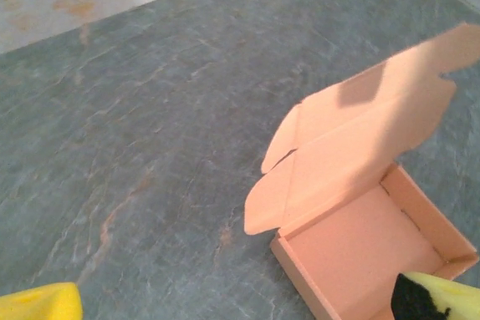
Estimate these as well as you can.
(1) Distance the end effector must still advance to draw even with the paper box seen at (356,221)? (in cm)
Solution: Still 21.0 centimetres.
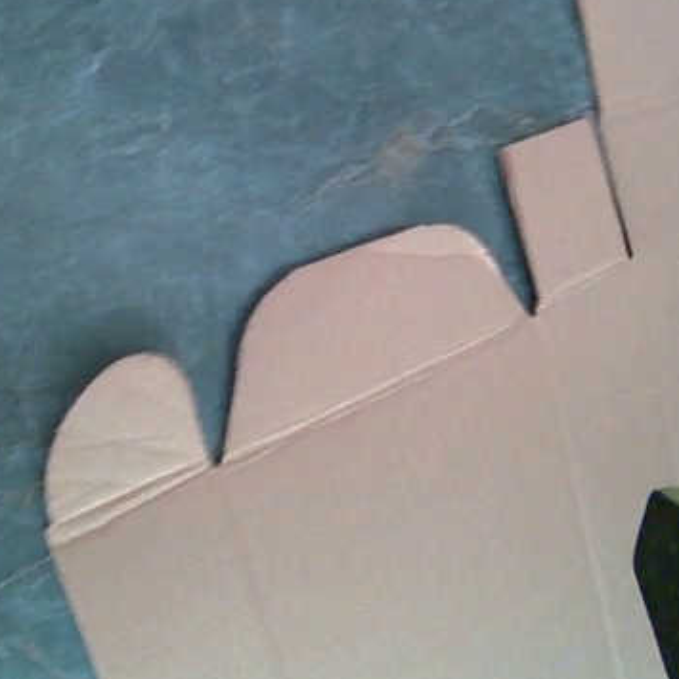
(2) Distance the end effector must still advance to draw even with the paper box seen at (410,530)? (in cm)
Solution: Still 7.9 centimetres.
